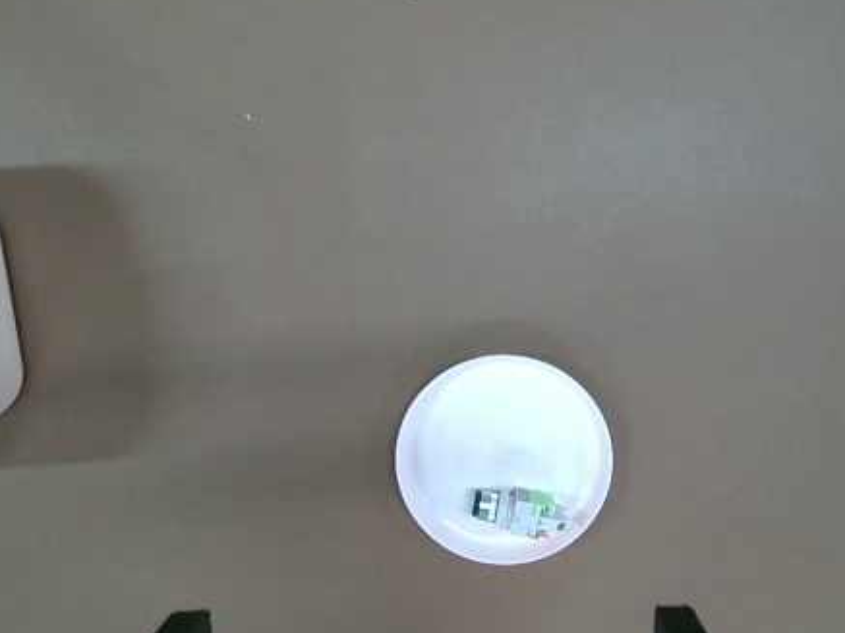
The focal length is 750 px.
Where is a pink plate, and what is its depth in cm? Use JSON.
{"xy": [503, 415], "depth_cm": 64.4}
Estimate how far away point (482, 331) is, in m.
0.640
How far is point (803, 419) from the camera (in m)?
0.643
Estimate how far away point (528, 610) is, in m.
0.677
